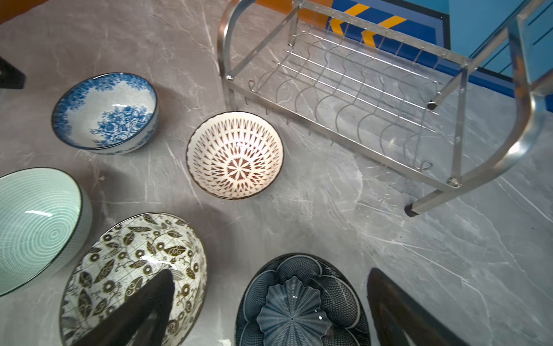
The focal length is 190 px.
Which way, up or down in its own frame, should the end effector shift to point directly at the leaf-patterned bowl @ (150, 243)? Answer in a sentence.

To aim directly at the leaf-patterned bowl @ (150, 243), the end effector must shift, in its own frame, down.

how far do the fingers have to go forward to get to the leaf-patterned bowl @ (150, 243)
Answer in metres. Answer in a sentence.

Along the gripper's pointing direction, the leaf-patterned bowl @ (150, 243) lies ahead of the fingertips by 0.097 metres.

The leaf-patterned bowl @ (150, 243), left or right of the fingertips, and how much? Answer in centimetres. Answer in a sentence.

In the left-right direction, the leaf-patterned bowl @ (150, 243) is displaced from the claw by 13.7 centimetres to the left.

